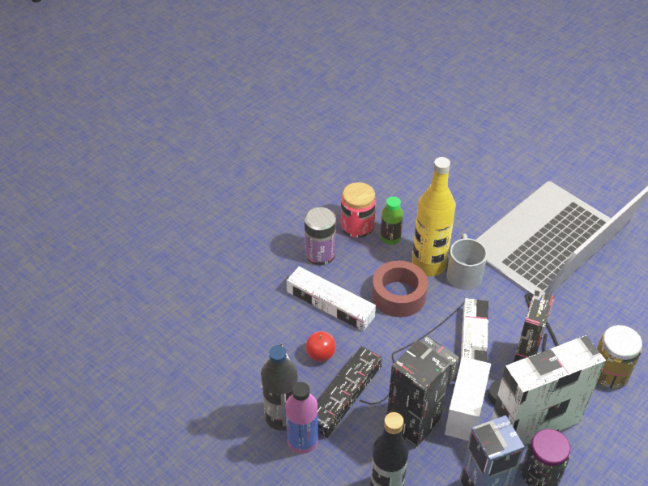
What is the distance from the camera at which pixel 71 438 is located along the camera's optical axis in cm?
168.2

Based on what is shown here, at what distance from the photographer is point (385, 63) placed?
2.45 metres

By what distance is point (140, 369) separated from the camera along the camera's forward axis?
178.4 cm

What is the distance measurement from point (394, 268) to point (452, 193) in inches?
12.38

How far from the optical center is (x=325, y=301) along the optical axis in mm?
1854

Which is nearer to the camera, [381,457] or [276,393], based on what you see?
[381,457]

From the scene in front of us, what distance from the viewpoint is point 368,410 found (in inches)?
67.80

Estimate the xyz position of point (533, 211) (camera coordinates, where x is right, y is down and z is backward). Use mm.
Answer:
(480, -73, -2059)

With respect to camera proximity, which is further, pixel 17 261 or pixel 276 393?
pixel 17 261

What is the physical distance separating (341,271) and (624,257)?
0.62 metres

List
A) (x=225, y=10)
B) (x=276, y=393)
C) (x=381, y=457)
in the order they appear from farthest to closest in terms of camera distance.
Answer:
(x=225, y=10), (x=276, y=393), (x=381, y=457)

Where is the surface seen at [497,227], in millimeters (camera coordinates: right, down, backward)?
(391, -36, -2025)

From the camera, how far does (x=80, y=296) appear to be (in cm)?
190.9

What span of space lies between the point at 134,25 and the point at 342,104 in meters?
0.69

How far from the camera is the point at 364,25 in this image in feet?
8.42

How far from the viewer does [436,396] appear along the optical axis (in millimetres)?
1595

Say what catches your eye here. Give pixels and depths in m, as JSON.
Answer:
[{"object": "can", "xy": [320, 236], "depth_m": 1.889}]

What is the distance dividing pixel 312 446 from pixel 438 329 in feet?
1.24
